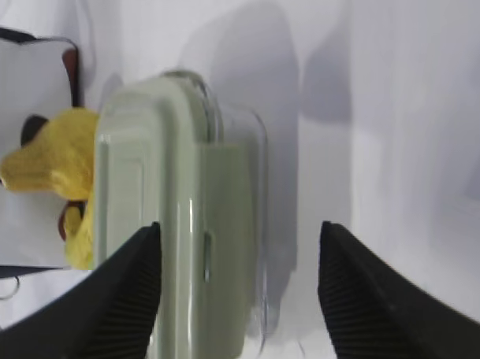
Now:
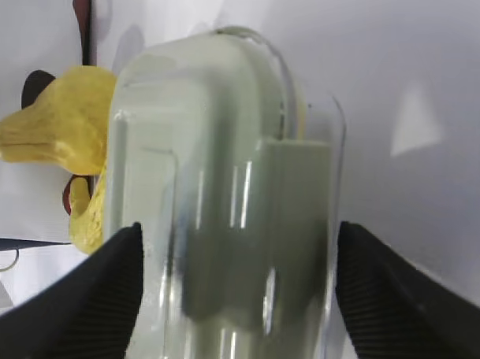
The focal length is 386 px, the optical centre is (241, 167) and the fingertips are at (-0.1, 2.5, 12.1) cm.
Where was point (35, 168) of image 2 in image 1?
[34, 197]
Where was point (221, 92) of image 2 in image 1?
[167, 115]
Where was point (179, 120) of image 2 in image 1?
[143, 137]
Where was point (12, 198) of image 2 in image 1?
[14, 226]
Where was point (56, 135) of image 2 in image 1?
[52, 166]
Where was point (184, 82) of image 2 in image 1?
[144, 110]
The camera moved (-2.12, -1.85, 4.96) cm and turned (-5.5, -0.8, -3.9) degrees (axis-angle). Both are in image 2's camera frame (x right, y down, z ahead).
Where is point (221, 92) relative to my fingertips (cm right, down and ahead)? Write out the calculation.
In image 1: (167, 115)
Lens distortion: small
Without the rotation = (167, 115) rotated by (5.5, 0.8, 3.9) degrees = (176, 72)
Disparity in x = 176 - 221 = -45 px
Pixels from centre = 176 - 241 = -65 px
Depth = (focal length * move right - pixels from centre * move ahead) / disparity = (386 * (-2.12) - (-65) * 4.96) / (-45) = (-818.32 - (-322.4)) / (-45) = -495.92 / (-45) = 11.0 cm
Right of the camera = (x - centre x) * depth / focal length = (221 - 241) * 11.0 / 386 = -0.6 cm
Down from the camera = (y - centre y) * depth / focal length = (92 - 167) * 11.0 / 386 = -2.1 cm
From the fingertips = (right, down, depth) - fingertips = (-0.6, -2.1, 11.0) - (-0.1, 2.5, 12.1) = (-0.5, -4.6, -1.1) cm
Between the fingers? no
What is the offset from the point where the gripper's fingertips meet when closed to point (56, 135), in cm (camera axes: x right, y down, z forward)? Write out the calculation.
In image 1: (52, 166)
Lens distortion: small
Without the rotation = (52, 166) rotated by (5.5, 0.8, 3.9) degrees = (59, 116)
Disparity in y = 116 - 135 = -19 px
Pixels from centre = 116 - 167 = -51 px
Depth = (focal length * move down - pixels from centre * move ahead) / disparity = (386 * (-1.85) - (-51) * 4.96) / (-19) = (-714.1 - (-252.96)) / (-19) = -461.14 / (-19) = 24.3 cm
Right of the camera = (x - centre x) * depth / focal length = (56 - 241) * 24.3 / 386 = -11.6 cm
Down from the camera = (y - centre y) * depth / focal length = (135 - 167) * 24.3 / 386 = -2.0 cm
From the fingertips = (right, down, depth) - fingertips = (-11.6, -2.0, 24.3) - (-0.1, 2.5, 12.1) = (-11.5, -4.5, 12.2) cm
Between the fingers? no
